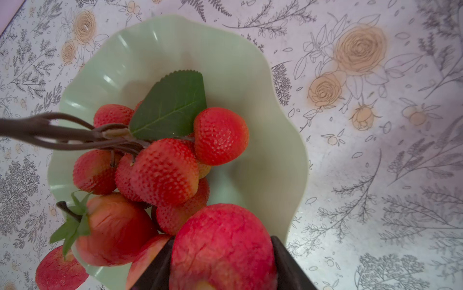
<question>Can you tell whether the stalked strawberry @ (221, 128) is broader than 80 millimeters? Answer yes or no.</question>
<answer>no</answer>
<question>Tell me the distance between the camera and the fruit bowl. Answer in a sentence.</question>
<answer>The fruit bowl has a depth from the camera of 137 millimeters.</answer>
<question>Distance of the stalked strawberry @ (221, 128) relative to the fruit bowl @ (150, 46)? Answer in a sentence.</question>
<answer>The estimated distance from the stalked strawberry @ (221, 128) to the fruit bowl @ (150, 46) is 99 millimeters.</answer>
